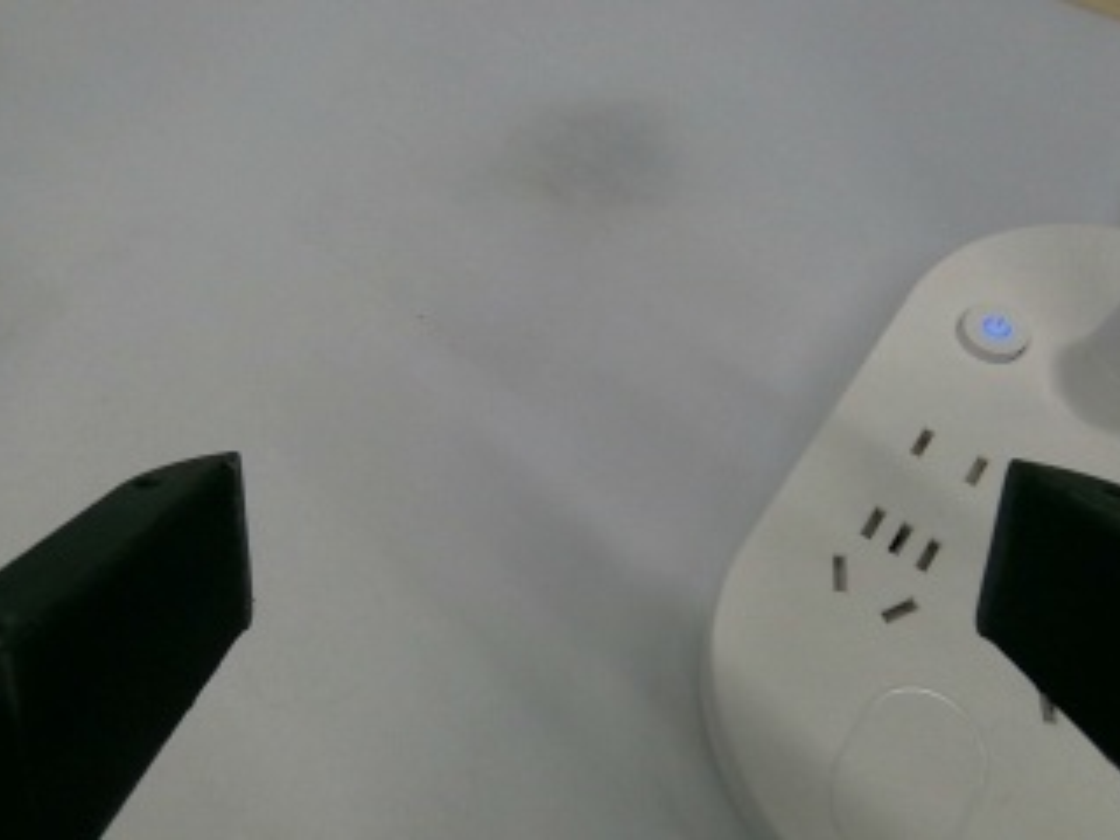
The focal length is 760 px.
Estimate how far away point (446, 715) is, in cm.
18.9
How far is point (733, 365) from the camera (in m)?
0.222
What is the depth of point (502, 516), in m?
0.210
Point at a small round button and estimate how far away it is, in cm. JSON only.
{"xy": [992, 327], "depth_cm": 18.4}
